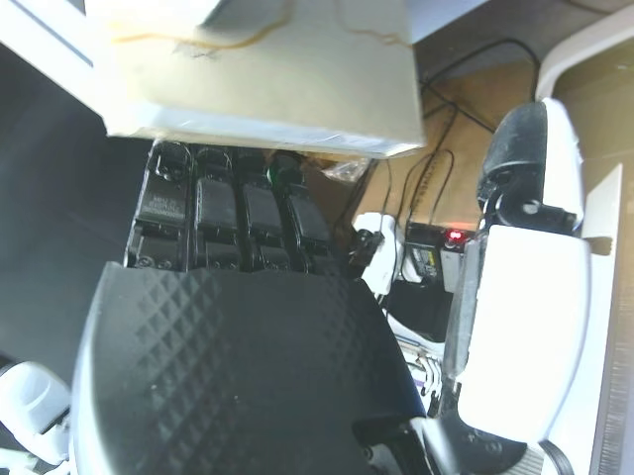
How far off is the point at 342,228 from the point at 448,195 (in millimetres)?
280

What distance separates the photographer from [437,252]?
643mm

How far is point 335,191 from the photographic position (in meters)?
0.945

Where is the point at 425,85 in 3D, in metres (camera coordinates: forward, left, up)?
(0.824, -0.248, 0.442)

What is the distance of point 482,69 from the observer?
2.548 feet

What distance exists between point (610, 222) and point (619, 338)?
8.46 inches

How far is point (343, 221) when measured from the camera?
33.13 inches

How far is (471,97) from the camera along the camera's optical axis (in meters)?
0.745

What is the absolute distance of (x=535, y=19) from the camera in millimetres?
671

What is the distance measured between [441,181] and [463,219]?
10.4 cm

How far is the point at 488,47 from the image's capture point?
29.28 inches

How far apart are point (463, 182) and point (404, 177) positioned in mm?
135

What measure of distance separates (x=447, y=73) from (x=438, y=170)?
308 millimetres

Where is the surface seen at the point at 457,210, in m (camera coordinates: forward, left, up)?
(0.626, -0.247, 0.096)

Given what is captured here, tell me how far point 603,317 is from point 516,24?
629 mm

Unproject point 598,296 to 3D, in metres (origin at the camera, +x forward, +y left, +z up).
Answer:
(0.525, -0.442, -0.058)

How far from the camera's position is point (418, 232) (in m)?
0.660

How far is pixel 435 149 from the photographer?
71.7 cm
